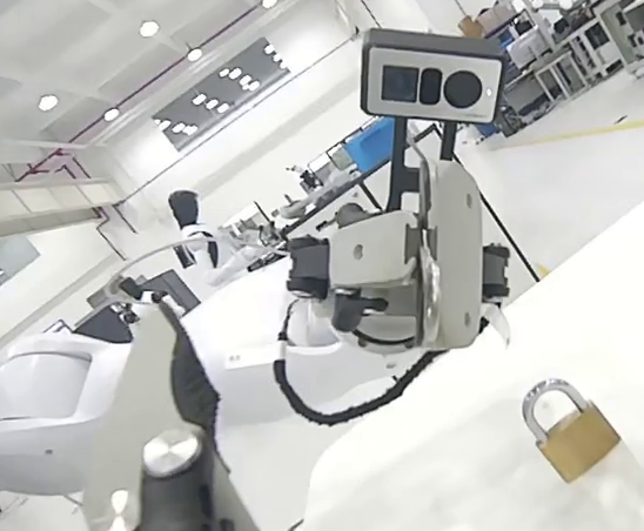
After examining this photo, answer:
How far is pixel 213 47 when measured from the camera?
5.945 meters

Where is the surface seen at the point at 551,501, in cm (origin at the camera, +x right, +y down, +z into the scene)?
(13.9, 14.4, 31.9)

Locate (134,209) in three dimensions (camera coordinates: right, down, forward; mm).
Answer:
(-1846, -574, 5993)

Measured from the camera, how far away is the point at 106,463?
9.2cm

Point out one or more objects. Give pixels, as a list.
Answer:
- silver shackle (529, 411)

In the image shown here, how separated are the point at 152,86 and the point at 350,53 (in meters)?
2.055

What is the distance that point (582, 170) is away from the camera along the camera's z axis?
331.8 cm

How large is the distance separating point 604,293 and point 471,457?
204mm

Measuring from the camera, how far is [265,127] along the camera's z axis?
580.9 centimetres

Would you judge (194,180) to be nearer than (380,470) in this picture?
No

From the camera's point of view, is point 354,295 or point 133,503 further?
point 354,295

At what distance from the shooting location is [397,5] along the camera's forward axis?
18.003ft

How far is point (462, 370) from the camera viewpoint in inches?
23.02

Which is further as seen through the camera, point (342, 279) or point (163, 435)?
point (342, 279)

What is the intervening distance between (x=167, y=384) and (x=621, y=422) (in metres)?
0.325

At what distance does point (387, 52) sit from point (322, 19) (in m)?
6.050

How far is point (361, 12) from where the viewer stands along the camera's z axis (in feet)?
18.266

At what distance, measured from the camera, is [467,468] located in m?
0.419
